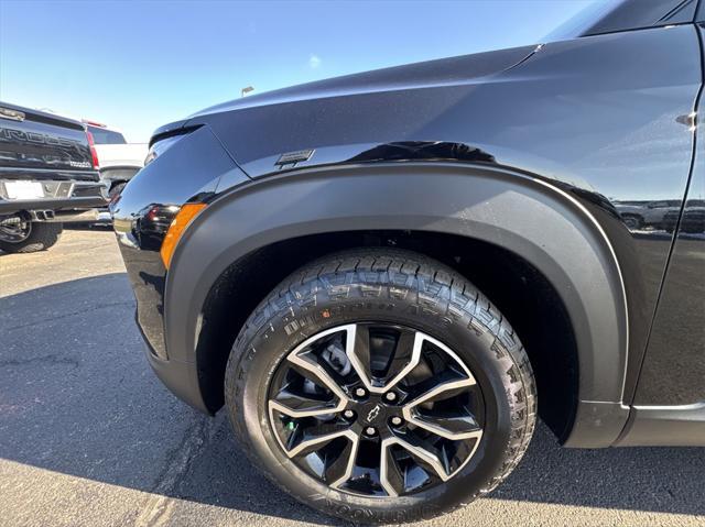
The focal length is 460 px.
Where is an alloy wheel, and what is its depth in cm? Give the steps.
Position in the image: (376, 410)
Opposite edges: (268, 395), (481, 424)
Apparent size = sqrt((481 - 268)^2 + (424 - 395)^2) = 215 px
True size ≈ 46.2 cm
Distance from the camera = focal length * true size / apparent size = 460 * 46.2 / 215 = 98.8 cm
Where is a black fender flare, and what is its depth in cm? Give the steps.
Position in the image: (429, 209)
Opposite edges: (207, 209), (624, 288)
Apparent size = sqrt((624 - 207)^2 + (288 - 209)^2) = 424 px
True size ≈ 80.6 cm
Distance from the camera = focal length * true size / apparent size = 460 * 80.6 / 424 = 87.4 cm
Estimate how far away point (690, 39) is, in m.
0.837
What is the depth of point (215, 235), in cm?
93.6
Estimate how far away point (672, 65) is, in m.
0.816
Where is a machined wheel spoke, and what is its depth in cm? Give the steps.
Position in the image: (448, 425)
Opposite edges: (408, 418), (481, 430)
Apparent size = sqrt((481 - 408)^2 + (430 - 418)^2) = 74 px
True size ≈ 15.7 cm
Distance from the camera = focal length * true size / apparent size = 460 * 15.7 / 74 = 97.6 cm
